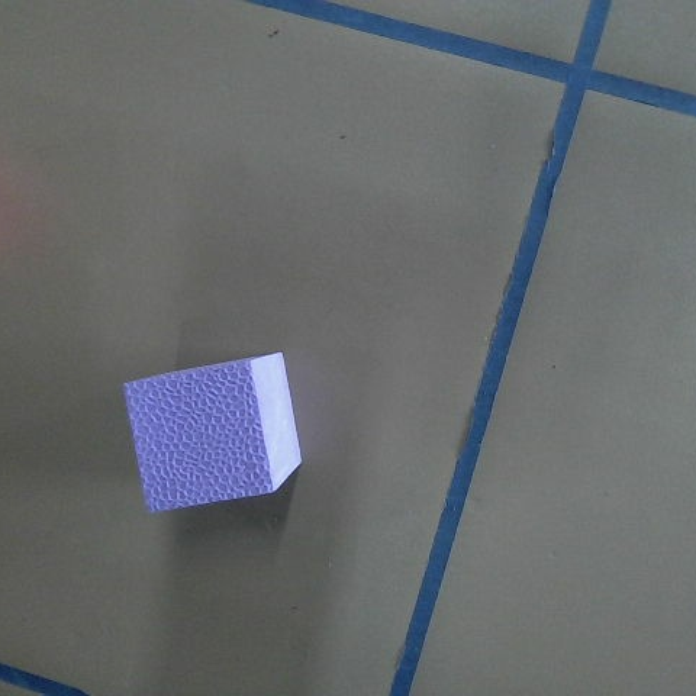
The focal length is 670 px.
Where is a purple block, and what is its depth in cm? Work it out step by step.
Pixel: (208, 431)
Edges: (135, 449), (294, 419)
Size in pixels = √((294 - 135)² + (449 - 419)²) = 162 px
Actual size ≈ 7.9 cm
Depth = focal length × actual size / size in pixels = 670 × 7.9 / 162 = 32.7 cm
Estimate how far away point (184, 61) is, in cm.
35.4
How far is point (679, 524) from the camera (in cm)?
34.9
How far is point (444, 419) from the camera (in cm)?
35.4
